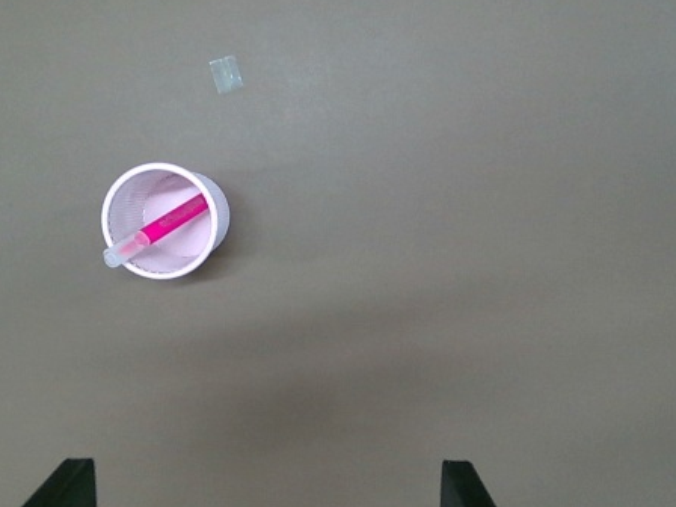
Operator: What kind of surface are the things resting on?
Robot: A plain grey-brown flat surface
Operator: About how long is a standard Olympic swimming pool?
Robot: A standard Olympic swimming pool is 50 metres long.
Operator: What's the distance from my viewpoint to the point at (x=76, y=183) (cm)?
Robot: 52.8 cm
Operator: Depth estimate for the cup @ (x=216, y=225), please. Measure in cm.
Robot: 45.9 cm
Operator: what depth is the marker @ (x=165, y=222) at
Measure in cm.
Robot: 47.5 cm
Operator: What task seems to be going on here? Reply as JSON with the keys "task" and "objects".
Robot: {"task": "handling a marker and a cup, perhaps putting the marker in or taking it out", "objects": ["marker", "cup"]}
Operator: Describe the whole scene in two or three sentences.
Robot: A white cup with a pink marker-like object in it sits on a plain grey-brown surface, seen from above. A small piece of clear, shiny tape or film lies nearby. Two dark gripper fingers show at the bottom edge of the view.
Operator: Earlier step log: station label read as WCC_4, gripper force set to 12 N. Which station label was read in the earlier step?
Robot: WCC_4
